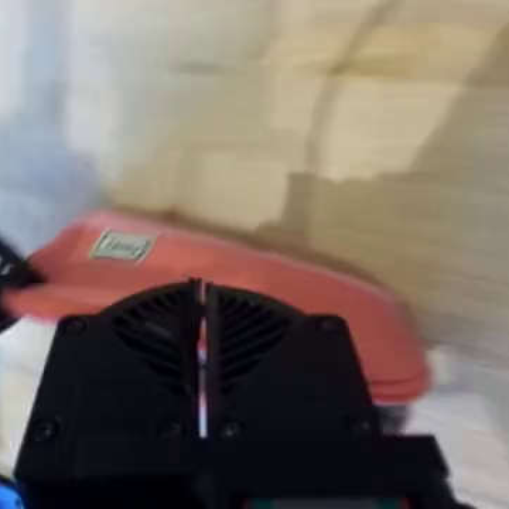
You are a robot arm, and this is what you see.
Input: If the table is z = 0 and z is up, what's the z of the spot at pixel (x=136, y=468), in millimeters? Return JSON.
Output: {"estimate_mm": 225}
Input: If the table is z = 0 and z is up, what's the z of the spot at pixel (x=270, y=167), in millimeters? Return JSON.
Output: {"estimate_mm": 0}
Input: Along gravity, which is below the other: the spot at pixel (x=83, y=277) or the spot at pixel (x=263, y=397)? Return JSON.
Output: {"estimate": "spot at pixel (x=83, y=277)"}
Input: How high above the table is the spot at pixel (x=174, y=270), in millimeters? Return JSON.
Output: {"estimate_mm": 55}
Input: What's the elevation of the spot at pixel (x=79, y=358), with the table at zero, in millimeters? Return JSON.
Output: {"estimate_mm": 203}
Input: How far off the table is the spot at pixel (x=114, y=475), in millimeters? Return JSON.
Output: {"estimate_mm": 227}
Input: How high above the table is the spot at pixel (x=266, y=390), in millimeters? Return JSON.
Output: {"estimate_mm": 198}
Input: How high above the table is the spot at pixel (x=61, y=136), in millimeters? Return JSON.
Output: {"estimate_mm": 0}
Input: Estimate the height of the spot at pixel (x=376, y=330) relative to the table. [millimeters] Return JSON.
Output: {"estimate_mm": 50}
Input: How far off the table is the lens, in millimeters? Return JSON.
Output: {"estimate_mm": 277}
